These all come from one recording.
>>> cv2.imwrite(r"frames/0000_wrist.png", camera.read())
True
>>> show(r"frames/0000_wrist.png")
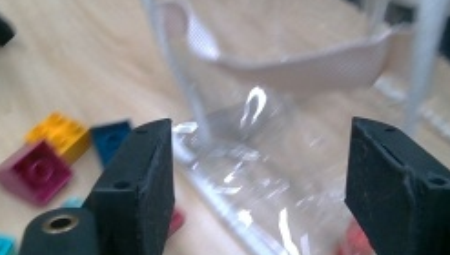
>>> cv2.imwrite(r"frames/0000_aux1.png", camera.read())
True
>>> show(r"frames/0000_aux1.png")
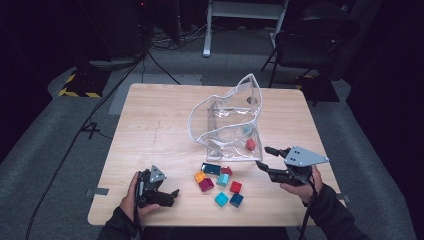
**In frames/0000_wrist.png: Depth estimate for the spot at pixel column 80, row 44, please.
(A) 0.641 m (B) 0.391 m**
(B) 0.391 m

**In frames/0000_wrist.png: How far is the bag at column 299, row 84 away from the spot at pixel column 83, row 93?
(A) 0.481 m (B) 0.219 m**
(B) 0.219 m

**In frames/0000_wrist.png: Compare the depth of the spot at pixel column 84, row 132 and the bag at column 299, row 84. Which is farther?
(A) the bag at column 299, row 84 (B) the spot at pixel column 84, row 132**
(B) the spot at pixel column 84, row 132

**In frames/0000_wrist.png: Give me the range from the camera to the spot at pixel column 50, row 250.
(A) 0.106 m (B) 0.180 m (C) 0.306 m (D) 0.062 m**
(D) 0.062 m

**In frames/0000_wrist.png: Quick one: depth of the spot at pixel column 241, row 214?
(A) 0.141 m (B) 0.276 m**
(B) 0.276 m

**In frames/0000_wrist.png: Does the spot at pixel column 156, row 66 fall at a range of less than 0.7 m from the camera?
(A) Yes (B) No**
(A) Yes

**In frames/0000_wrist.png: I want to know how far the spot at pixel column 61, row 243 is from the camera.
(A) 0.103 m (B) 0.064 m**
(B) 0.064 m

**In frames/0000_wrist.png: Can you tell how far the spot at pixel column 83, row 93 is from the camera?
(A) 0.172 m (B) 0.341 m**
(B) 0.341 m

